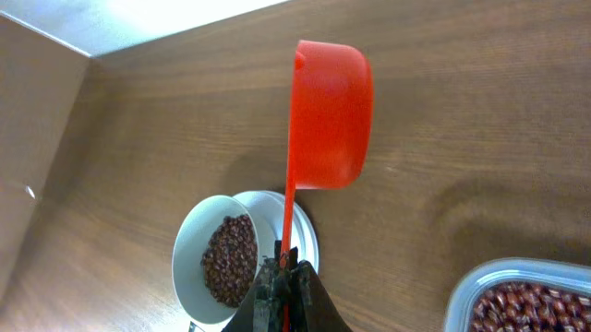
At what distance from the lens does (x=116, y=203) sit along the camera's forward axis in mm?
584

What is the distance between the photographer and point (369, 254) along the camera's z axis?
291mm

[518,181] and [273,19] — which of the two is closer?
[518,181]

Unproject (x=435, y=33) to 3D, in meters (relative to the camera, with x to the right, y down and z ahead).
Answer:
(0.150, -0.139, 0.313)

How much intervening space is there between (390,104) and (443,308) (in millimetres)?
199

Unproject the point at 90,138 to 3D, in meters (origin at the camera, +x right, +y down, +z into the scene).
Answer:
(-0.503, -0.067, 0.738)

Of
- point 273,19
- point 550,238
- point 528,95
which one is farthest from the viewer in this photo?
point 273,19

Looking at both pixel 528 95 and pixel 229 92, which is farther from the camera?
pixel 229 92

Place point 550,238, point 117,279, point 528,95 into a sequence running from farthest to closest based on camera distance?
1. point 117,279
2. point 528,95
3. point 550,238

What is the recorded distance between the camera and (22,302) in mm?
706

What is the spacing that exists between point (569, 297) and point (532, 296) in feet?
0.06

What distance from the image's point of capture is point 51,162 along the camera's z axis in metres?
0.84

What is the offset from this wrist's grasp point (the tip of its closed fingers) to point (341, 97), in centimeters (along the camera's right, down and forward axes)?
(1.7, -5.9, 1.0)

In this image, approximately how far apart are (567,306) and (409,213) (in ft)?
0.41

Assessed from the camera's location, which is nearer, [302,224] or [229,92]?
[302,224]

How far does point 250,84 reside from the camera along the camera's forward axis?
1.491ft

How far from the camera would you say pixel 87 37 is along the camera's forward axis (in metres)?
0.77

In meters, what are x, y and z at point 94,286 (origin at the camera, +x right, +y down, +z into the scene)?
(-0.367, 0.224, 0.550)

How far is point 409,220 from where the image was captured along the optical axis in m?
0.28

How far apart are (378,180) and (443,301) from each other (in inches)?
4.73

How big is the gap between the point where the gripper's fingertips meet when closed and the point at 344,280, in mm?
223

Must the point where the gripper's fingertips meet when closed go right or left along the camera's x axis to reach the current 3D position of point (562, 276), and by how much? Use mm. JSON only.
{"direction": "right", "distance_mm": 144}

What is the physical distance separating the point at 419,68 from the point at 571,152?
0.487 feet

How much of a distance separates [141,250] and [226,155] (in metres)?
0.23

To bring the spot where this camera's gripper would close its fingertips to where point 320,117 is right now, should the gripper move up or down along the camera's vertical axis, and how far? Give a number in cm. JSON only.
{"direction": "up", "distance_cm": 5.1}

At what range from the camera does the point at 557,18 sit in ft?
0.84

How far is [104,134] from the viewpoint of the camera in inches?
27.43
